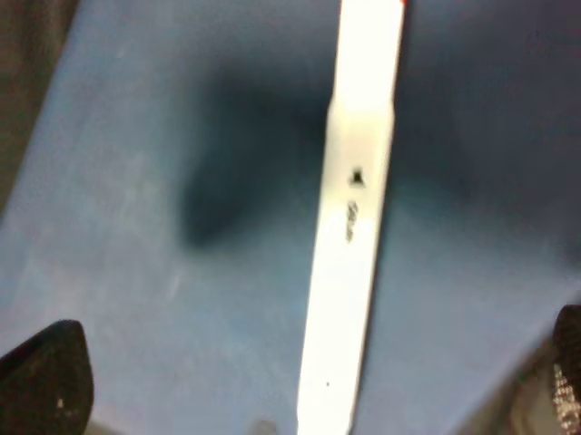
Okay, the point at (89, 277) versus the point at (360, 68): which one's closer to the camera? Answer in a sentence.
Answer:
Between the point at (360, 68) and the point at (89, 277), the nearer to the camera turns out to be the point at (360, 68).
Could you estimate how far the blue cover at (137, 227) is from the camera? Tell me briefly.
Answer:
The blue cover at (137, 227) sits 174 mm from the camera.
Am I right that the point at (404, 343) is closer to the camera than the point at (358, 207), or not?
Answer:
nope
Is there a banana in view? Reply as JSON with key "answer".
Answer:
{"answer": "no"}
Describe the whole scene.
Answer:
A long, narrow white object with small dark markings lies on a blue surface. Dark gripper fingertips show at the lower left and right edges, and soft shadows fall across the surface. The picture is somewhat blurry.
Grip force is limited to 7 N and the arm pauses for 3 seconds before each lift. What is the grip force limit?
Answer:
The grip force limit is 7 N.
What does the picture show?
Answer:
It shows a slim white object with small dark markings lying on a blue surface, with dark gripper tips at the edges.
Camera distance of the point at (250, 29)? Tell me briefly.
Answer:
The point at (250, 29) is at a depth of 152 mm.
